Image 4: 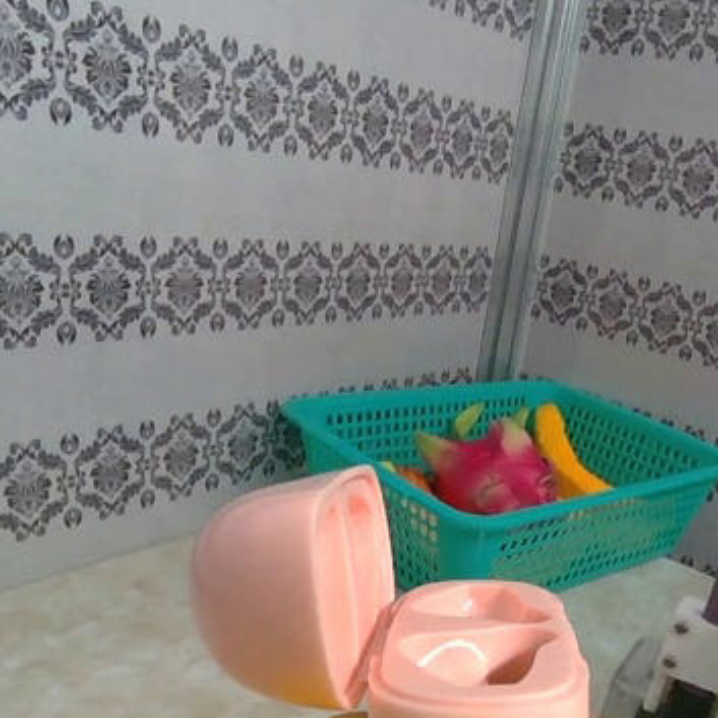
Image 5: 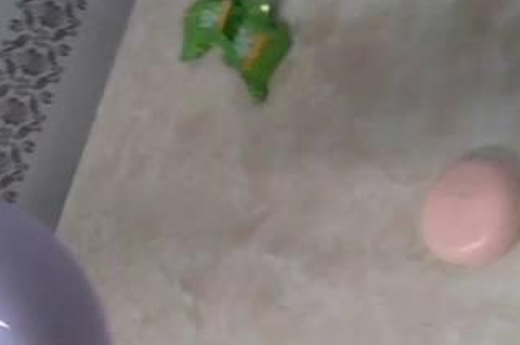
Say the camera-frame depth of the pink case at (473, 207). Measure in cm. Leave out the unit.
28.1
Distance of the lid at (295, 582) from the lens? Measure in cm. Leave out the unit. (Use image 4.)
8.4
